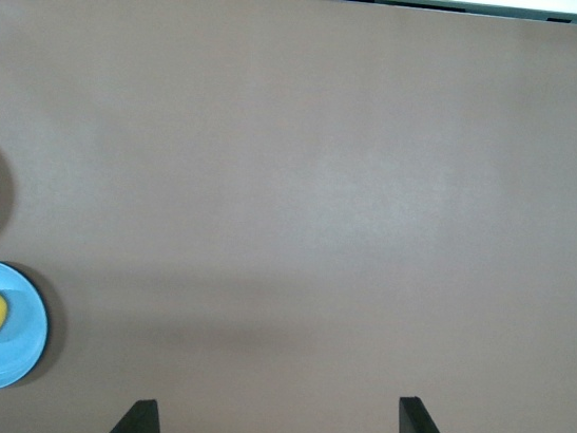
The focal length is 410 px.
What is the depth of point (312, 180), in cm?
62.2
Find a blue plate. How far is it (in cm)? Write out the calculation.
Location: (1, 359)
Edge pixels: (7, 265), (7, 384)
Size in the image = 384 - 265 = 119 px
Physical size ≈ 18.4 cm
Depth = focal length · physical size / size in the image = 410 · 18.4 / 119 = 63.4 cm
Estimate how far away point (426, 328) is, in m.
0.63
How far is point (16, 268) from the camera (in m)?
0.63
